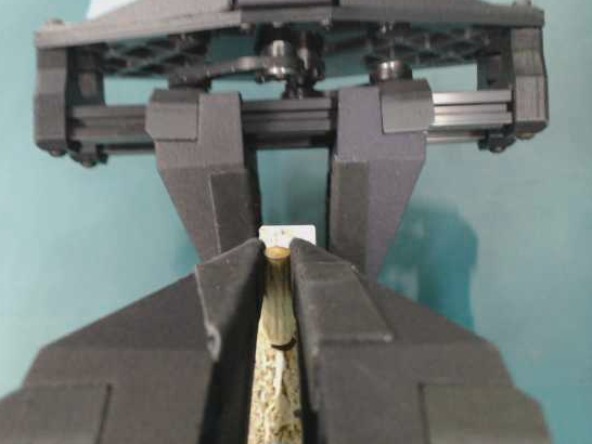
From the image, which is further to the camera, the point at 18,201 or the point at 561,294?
the point at 18,201

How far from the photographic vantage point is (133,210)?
275mm

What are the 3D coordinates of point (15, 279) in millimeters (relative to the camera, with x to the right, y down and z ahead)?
(-104, 22, 260)

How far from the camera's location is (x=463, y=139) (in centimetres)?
21.5

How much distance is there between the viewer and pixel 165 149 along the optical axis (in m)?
0.181

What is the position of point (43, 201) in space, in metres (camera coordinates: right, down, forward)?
(-0.101, -0.008, 0.282)

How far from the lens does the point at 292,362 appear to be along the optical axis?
0.564 feet

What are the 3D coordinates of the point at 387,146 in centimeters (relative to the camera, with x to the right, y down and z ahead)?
(2.4, -2.0, 18.4)

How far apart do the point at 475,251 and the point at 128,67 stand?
0.131 m

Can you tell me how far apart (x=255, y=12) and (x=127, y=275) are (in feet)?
0.380

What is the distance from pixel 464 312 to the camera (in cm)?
23.2

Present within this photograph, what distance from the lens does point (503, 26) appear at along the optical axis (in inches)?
7.76

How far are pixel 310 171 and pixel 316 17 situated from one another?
100 mm

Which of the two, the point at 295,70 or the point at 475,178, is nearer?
the point at 295,70

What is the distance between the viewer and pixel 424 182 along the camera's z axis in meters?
0.267

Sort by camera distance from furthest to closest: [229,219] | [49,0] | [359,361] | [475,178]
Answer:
1. [49,0]
2. [475,178]
3. [229,219]
4. [359,361]

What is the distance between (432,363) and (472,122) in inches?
5.13

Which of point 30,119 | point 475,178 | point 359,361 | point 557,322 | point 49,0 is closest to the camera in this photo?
point 359,361

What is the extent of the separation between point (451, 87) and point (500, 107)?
102 mm

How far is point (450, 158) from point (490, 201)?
25 mm

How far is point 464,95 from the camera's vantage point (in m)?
0.199

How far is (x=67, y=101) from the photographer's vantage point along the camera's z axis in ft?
0.642

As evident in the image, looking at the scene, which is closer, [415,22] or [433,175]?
[415,22]
